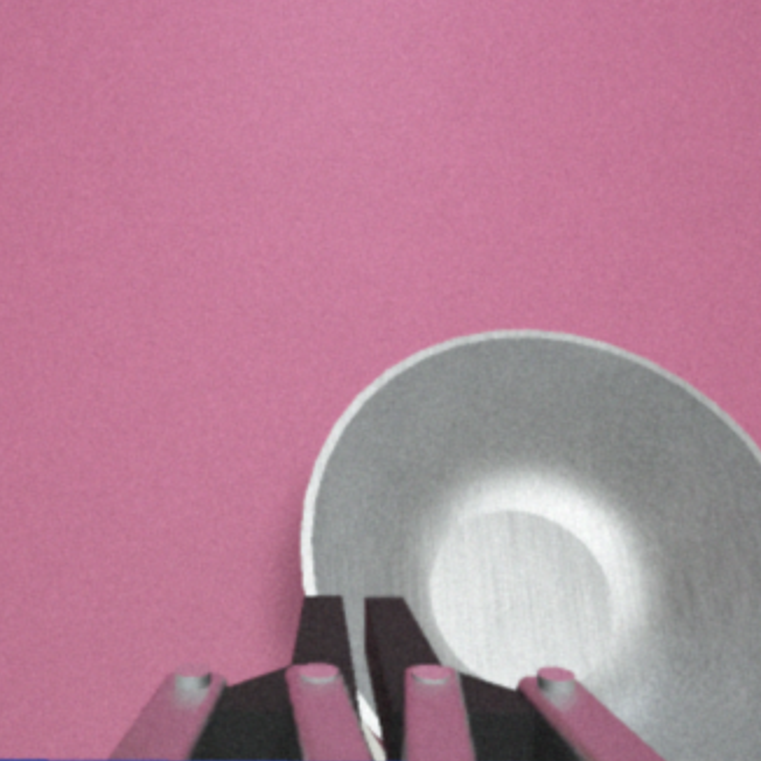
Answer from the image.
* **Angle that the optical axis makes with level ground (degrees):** 59
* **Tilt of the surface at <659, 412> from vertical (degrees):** 23
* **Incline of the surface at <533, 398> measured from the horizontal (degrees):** 56
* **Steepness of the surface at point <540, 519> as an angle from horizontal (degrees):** 3
